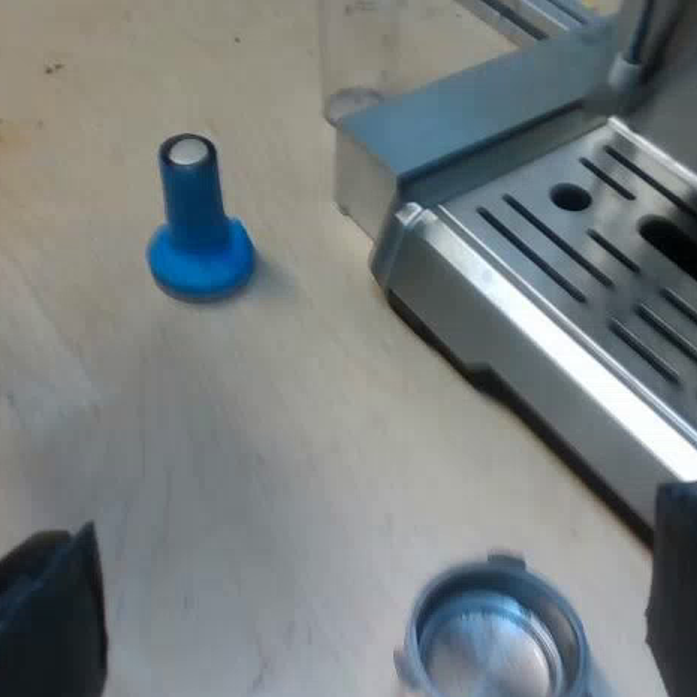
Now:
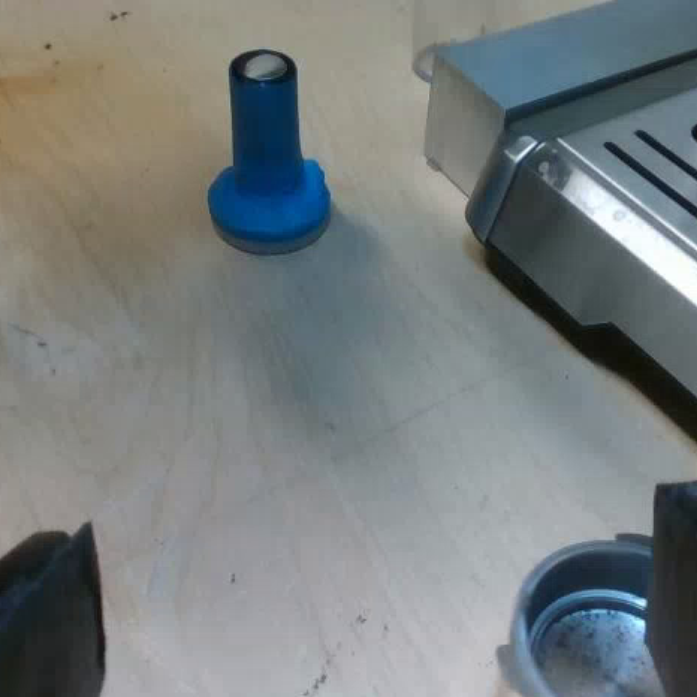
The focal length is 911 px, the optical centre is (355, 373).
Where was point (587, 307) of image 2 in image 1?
[471, 351]
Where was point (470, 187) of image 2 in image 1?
[373, 235]
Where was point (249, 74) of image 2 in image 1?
[175, 158]
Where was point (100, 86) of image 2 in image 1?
[43, 142]
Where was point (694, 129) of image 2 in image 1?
[552, 190]
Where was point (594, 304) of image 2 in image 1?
[476, 349]
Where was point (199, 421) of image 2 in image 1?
[151, 463]
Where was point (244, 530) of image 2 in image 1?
[193, 557]
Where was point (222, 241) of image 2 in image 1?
[161, 292]
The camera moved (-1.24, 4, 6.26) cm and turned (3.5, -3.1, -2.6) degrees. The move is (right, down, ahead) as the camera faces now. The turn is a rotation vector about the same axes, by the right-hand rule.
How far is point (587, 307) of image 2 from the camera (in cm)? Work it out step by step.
Same point in image 1: (471, 351)
Lens distortion: small
With the camera's turn undone = (471, 351) rotated by (-3.5, 3.1, 2.6) degrees = (521, 413)
Parallax in y = 413 − 307 = 106 px
Pixels from centre = 413 − 373 = 40 px
Depth = (focal length × move down − pixels from centre × move ahead) ÷ parallax = (911 × 4 − 40 × 6.26) ÷ 106 = (3644 − 250.4) ÷ 106 = 3393.6 ÷ 106 = 32.0 cm
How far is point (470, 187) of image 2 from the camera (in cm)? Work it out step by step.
Same point in image 1: (373, 235)
Lens distortion: small
With the camera's turn undone = (373, 235) rotated by (-3.5, 3.1, 2.6) degrees = (427, 293)
Parallax in y = 293 − 187 = 106 px
Pixels from centre = 293 − 373 = -80 px
Depth = (focal length × move down − pixels from centre × move ahead) ÷ parallax = (911 × 4 − (-80) × 6.26) ÷ 106 = (3644 − (-500.8)) ÷ 106 = 4144.8 ÷ 106 = 39.1 cm
